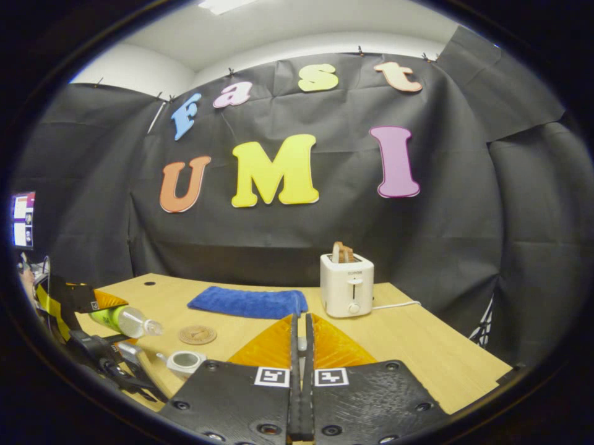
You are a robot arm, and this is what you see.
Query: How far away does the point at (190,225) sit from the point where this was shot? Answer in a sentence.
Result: It's roughly 81.5 centimetres from the lens.
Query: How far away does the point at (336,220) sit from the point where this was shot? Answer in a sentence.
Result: It's roughly 69.0 centimetres from the lens.
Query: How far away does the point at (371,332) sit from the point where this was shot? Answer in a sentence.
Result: It's roughly 37.3 centimetres from the lens.
